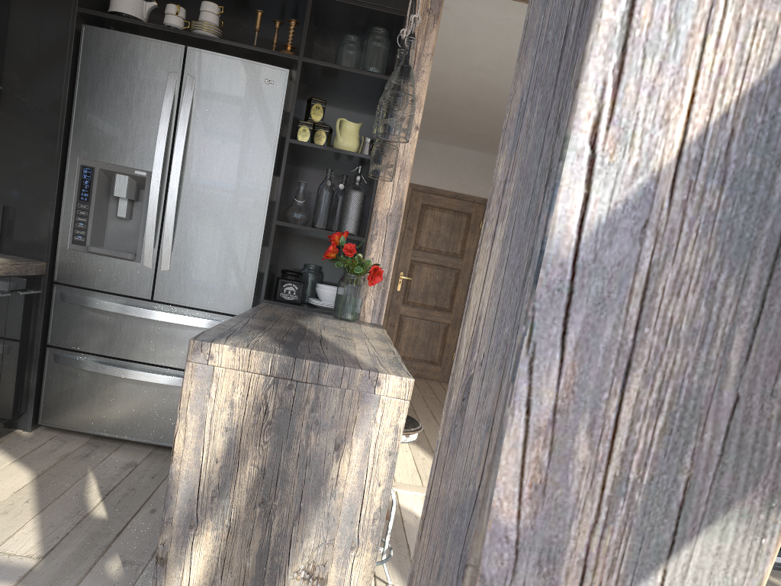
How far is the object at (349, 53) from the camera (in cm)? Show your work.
Edges: (352, 34), (347, 66)
Actual size ≈ 15.9 cm
Size in the image = √((352 - 347)² + (66 - 34)²) = 32 px
Focal length ≈ 670 px
Depth = focal length × actual size / size in the image = 670 × 15.9 / 32 = 332.9 cm
